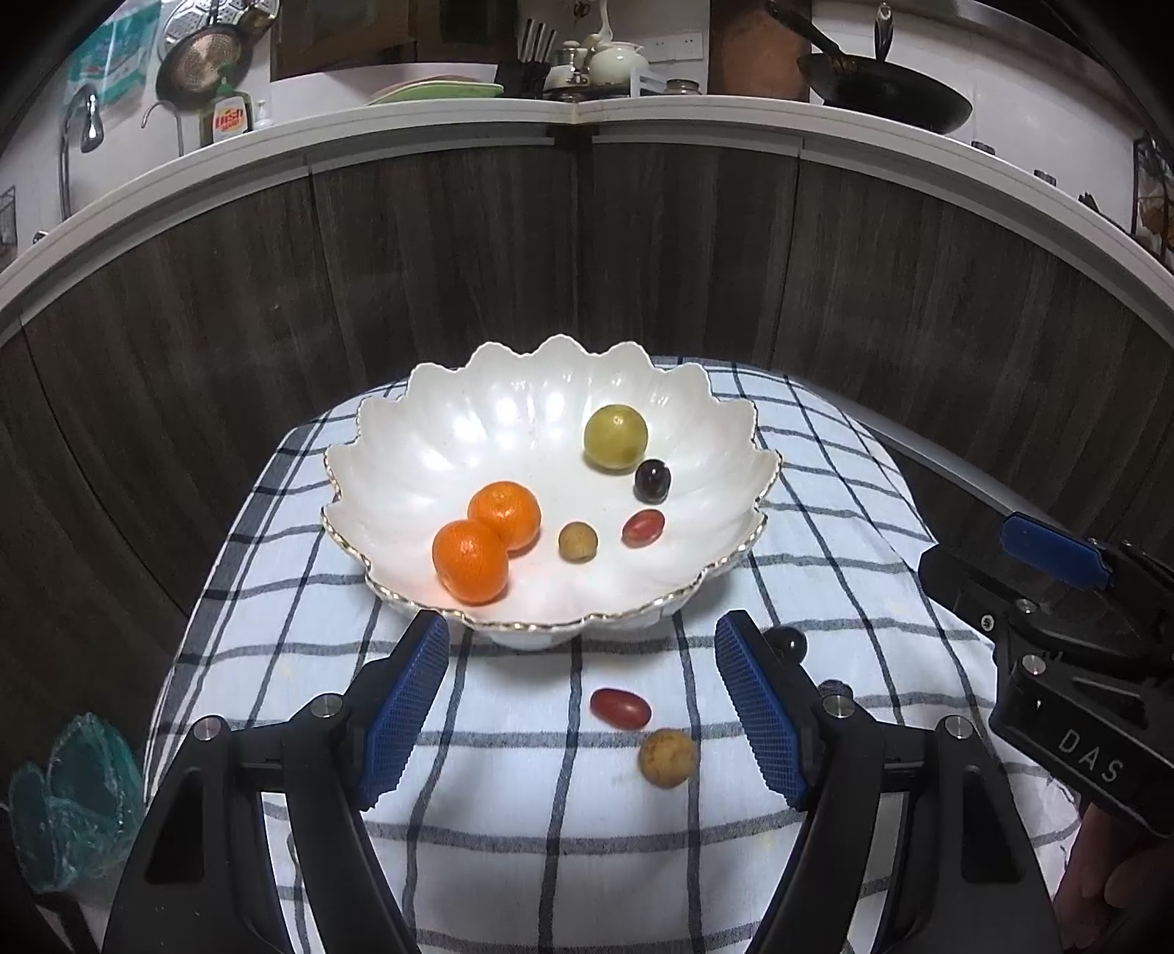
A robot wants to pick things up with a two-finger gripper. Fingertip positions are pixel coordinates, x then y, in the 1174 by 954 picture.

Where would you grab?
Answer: [[621, 735], [710, 784]]

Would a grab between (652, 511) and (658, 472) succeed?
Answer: Yes

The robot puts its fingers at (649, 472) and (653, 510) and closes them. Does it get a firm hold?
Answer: Yes

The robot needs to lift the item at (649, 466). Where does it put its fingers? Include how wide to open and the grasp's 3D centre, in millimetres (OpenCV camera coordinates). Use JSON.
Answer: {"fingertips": [[610, 487], [690, 489]], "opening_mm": 57, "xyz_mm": [48, -8, 312]}

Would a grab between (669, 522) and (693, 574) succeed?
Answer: No

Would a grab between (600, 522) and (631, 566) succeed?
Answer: No

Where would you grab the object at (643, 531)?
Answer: [[610, 531], [676, 534]]

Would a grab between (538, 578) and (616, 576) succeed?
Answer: No

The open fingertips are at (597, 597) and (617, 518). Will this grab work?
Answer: No

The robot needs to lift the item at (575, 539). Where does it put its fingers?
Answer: [[542, 547], [616, 550]]

